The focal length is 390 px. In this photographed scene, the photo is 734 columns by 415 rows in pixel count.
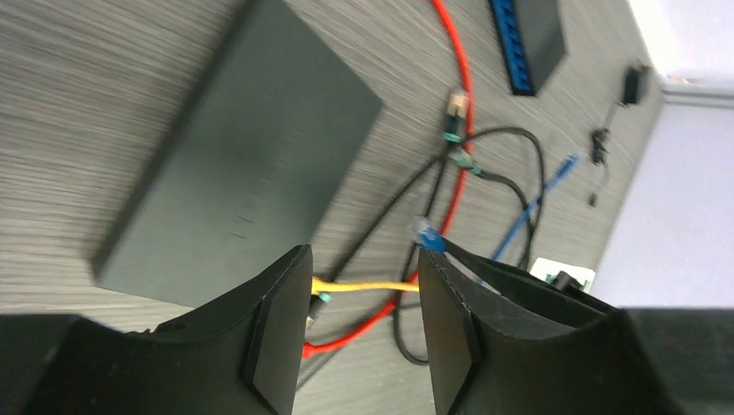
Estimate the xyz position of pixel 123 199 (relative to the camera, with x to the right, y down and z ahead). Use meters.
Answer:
(-0.120, -0.004, 0.190)

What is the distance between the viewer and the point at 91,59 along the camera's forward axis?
166 mm

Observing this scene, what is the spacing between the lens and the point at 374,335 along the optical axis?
359 millimetres

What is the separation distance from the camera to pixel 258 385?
0.256 ft

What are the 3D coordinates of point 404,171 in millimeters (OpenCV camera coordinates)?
(31, -30, 320)

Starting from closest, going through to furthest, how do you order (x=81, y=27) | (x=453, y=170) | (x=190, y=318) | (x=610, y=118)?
(x=190, y=318), (x=81, y=27), (x=453, y=170), (x=610, y=118)

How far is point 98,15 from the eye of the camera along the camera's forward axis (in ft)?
0.535

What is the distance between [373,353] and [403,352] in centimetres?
4.1

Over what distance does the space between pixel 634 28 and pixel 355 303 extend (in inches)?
22.96

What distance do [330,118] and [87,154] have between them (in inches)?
4.75

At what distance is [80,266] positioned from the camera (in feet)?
0.612

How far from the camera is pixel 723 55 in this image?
607 mm

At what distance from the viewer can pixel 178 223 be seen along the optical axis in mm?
186

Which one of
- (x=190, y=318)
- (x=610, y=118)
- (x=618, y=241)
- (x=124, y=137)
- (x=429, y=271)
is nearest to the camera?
(x=190, y=318)

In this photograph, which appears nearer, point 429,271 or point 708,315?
point 708,315

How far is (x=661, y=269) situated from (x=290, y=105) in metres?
0.873

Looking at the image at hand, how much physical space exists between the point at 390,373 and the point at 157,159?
31.3 centimetres

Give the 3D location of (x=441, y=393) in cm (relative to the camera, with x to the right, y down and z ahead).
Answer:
(1.9, 4.8, 9.9)

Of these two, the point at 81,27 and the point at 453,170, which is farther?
the point at 453,170

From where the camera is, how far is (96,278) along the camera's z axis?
17.3 cm

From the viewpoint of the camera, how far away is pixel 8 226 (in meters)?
0.164

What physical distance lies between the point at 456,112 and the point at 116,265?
264 mm

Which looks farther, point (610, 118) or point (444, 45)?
point (610, 118)
